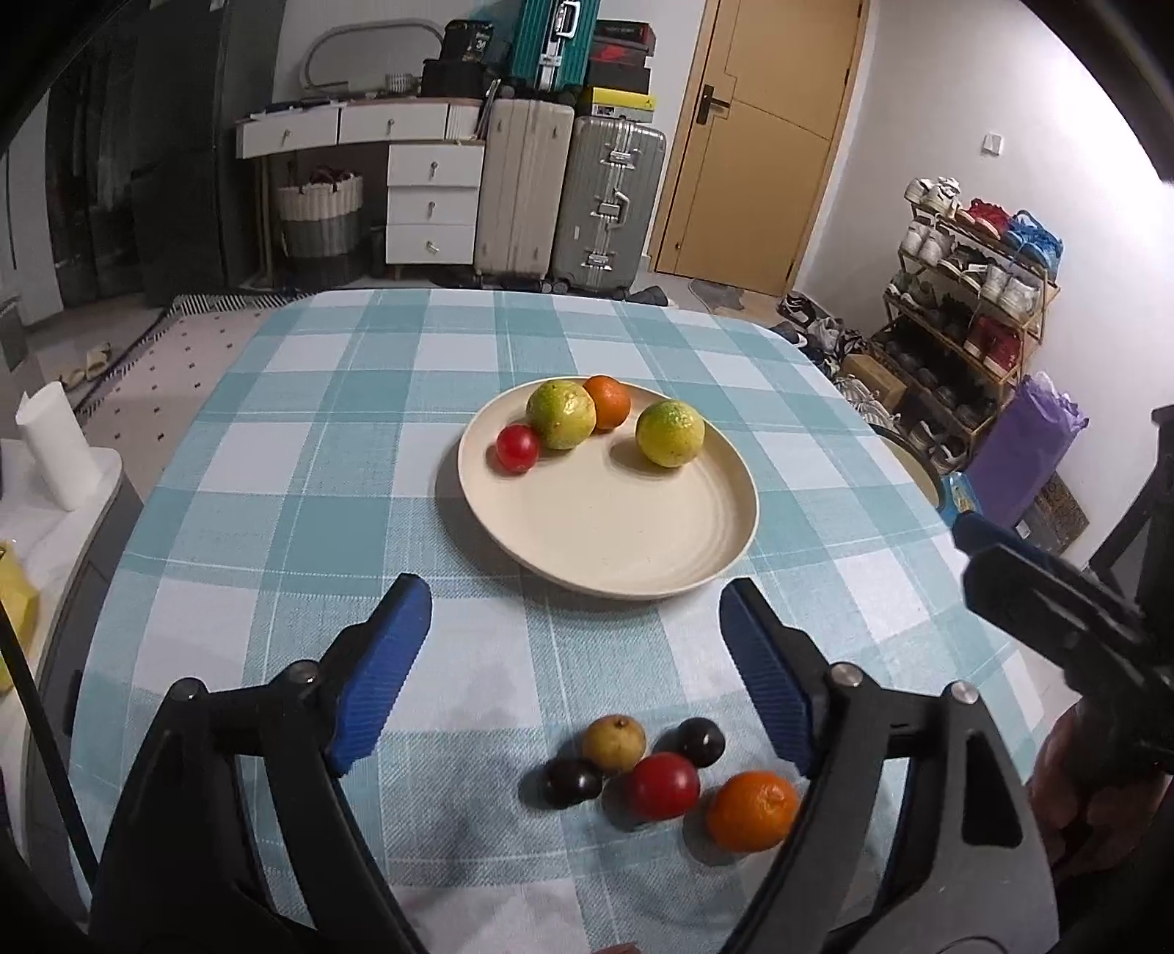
<question>Is the plate @ 601,521 or is the small orange @ 613,402 the farther one from the camera?</question>
<answer>the small orange</answer>
<question>Report the point-to-point distance between the small red fruit @ 666,783 and the small orange @ 613,402. A rough figure will do.</question>
<answer>253 millimetres</answer>
<question>Hey, which is nearer the camera, the small red fruit @ 666,783 or the greener round fruit @ 560,409?</question>
<answer>the small red fruit</answer>
<question>Tell me the width of the greener round fruit @ 560,409 in the real world. A rough figure will do.</question>
<answer>42 millimetres</answer>
